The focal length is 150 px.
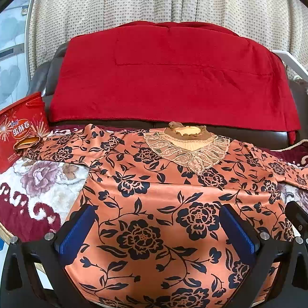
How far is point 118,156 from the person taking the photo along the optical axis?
0.358 m

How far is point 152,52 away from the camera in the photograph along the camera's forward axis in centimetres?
53.9

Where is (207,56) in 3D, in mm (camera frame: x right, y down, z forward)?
(228, -428, 502)

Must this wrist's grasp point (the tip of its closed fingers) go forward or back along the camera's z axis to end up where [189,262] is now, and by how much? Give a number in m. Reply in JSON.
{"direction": "forward", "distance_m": 0.033}

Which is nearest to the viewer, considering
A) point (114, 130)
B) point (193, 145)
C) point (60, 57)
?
point (193, 145)

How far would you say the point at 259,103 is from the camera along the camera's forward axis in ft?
1.582

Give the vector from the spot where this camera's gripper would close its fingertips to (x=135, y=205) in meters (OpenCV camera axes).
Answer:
(-0.035, 0.051, 0.122)

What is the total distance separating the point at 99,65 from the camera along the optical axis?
57.8cm

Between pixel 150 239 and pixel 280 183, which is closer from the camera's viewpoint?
pixel 150 239

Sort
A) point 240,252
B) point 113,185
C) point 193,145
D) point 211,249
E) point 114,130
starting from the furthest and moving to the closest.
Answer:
point 114,130 → point 193,145 → point 113,185 → point 211,249 → point 240,252

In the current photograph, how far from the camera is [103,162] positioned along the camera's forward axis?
12.90 inches

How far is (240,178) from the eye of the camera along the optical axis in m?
0.293

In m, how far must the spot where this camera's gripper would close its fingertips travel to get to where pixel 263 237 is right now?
0.096

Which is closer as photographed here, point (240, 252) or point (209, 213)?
point (240, 252)

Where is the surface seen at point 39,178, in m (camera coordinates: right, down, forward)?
(-0.294, 0.058, 0.284)

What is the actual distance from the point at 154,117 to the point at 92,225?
1.474 ft

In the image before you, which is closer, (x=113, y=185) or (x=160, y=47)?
(x=113, y=185)

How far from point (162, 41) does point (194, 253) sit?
0.756 metres

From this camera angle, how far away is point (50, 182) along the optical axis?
0.277 metres

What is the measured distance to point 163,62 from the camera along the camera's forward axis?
0.537 meters

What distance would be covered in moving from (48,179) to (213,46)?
78.8 cm

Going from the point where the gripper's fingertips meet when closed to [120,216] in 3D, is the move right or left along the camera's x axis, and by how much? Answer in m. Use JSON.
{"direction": "left", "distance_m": 0.062}

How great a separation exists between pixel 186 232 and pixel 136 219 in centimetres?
8.6

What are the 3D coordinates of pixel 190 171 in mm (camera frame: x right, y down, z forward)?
(79, 37, 302)

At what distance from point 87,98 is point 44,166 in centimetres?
40.1

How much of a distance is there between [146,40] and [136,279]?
815 mm

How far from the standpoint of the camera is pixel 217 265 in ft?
0.491
